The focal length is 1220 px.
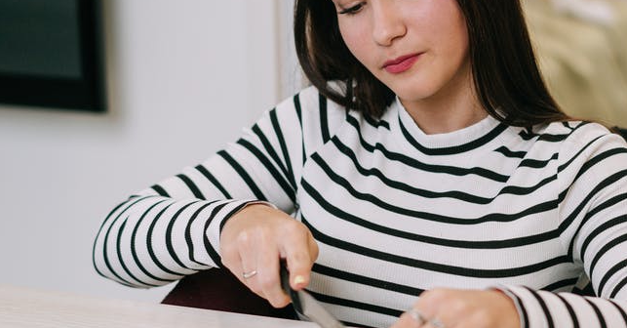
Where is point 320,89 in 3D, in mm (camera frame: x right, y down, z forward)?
(9, -99, 1618)

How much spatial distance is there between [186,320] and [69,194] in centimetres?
142

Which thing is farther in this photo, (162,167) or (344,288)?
(162,167)

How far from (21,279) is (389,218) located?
1.42m

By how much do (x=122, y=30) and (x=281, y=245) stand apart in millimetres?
1316

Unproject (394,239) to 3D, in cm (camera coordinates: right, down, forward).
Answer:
(10, 9, 147)

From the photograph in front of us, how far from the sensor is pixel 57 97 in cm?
252

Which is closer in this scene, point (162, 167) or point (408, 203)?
point (408, 203)

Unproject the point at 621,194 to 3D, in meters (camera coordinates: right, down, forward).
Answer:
(0.35, 0.03, 1.35)

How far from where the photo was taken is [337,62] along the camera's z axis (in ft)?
5.28

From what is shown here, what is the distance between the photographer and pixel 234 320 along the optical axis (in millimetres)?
1250

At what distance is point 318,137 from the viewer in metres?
1.62

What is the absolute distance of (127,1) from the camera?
96.9 inches

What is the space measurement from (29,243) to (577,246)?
158 centimetres

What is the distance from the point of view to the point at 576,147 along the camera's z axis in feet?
4.63

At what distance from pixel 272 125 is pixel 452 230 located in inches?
13.3

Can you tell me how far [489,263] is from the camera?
1409mm

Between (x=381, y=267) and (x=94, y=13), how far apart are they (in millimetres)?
1184

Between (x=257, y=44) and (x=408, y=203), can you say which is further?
(x=257, y=44)

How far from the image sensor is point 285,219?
4.27ft

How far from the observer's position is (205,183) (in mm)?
1620
